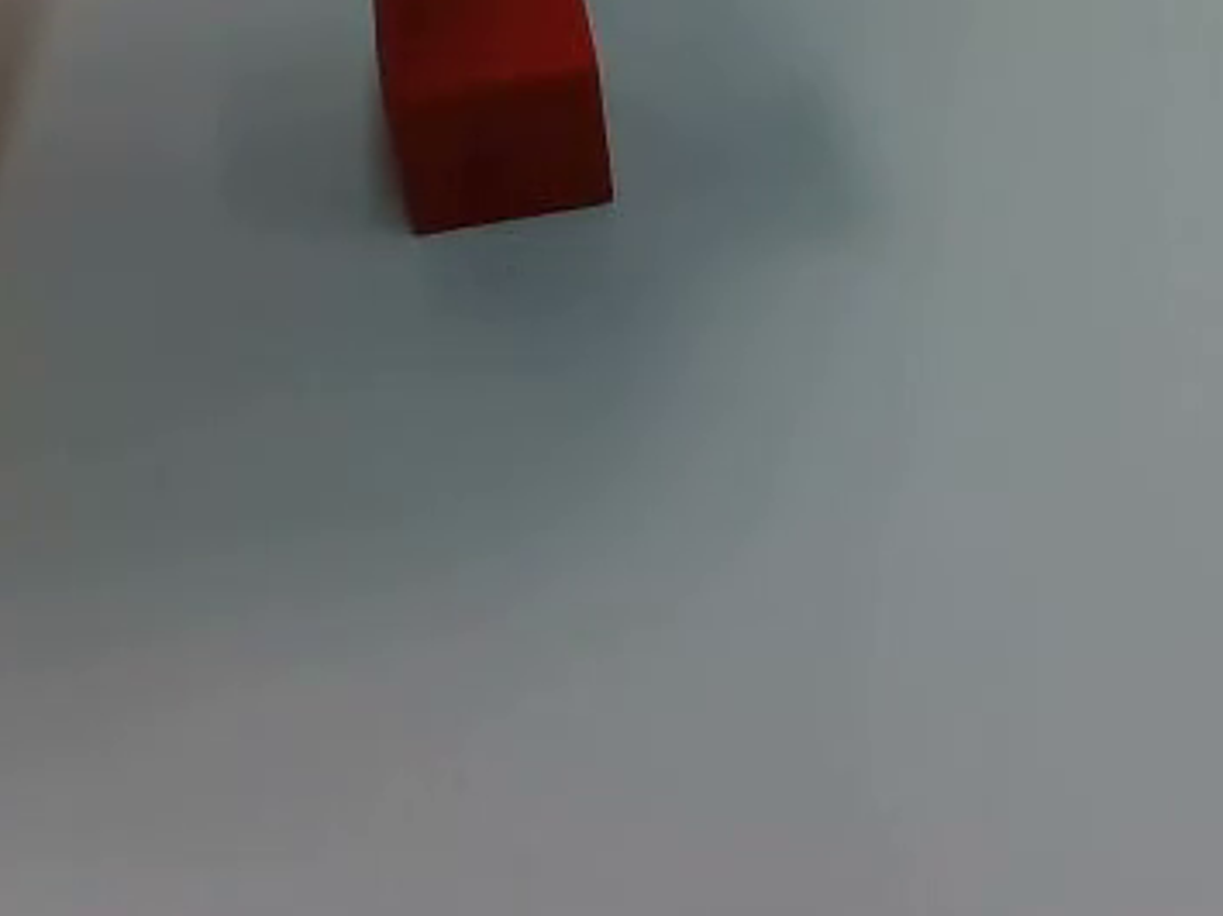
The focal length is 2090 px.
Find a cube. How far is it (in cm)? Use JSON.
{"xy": [487, 74], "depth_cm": 46.2}
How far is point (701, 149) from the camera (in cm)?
51.5
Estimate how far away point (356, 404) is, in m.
0.47
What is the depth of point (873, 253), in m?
0.49
